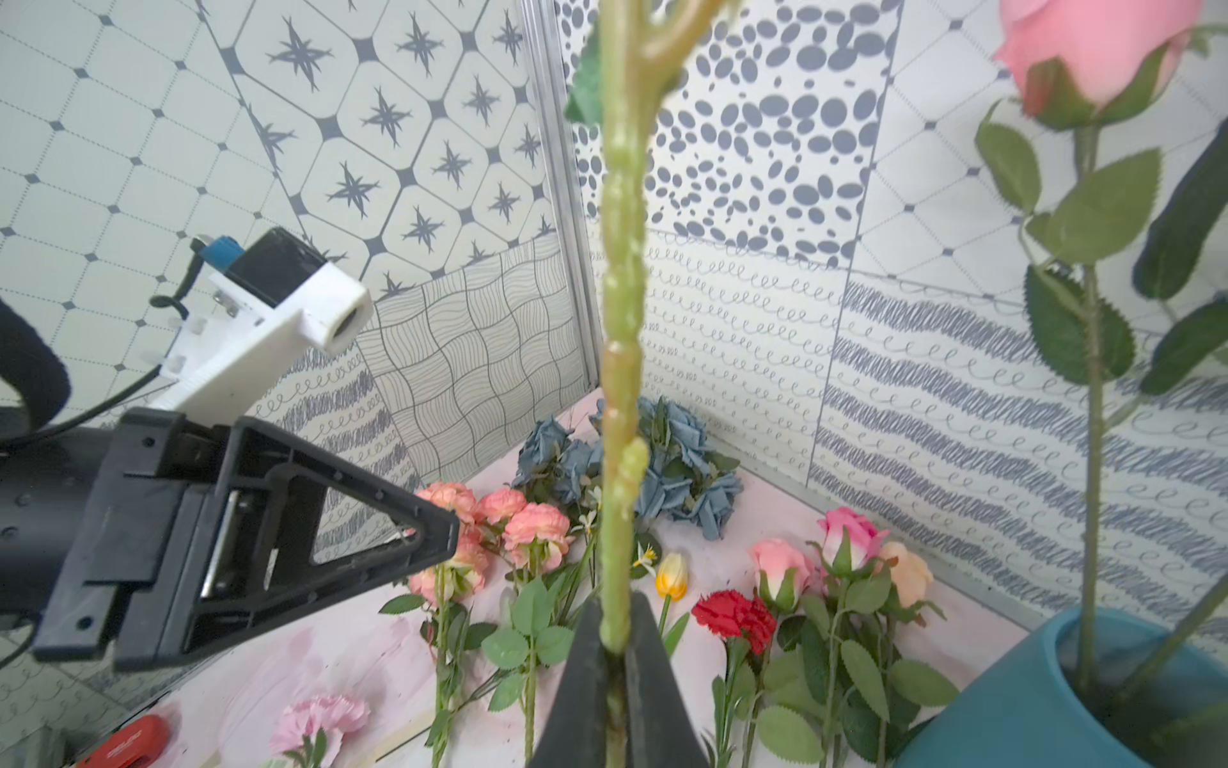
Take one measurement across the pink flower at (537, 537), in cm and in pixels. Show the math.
Real size: about 7.0 cm
Opposite edges: (504, 530), (569, 544)
Size in the image = sqrt((569 - 504)^2 + (544 - 530)^2) = 66 px
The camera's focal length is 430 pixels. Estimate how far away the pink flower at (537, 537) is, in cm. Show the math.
Depth = focal length * real size / size in the image = 430 * 7.0 / 66 = 45.6 cm
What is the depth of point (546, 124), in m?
0.570
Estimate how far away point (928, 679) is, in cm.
31.3
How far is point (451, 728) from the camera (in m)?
0.380
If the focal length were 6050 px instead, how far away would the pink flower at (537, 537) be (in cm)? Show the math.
Depth = focal length * real size / size in the image = 6050 * 7.0 / 66 = 641.7 cm
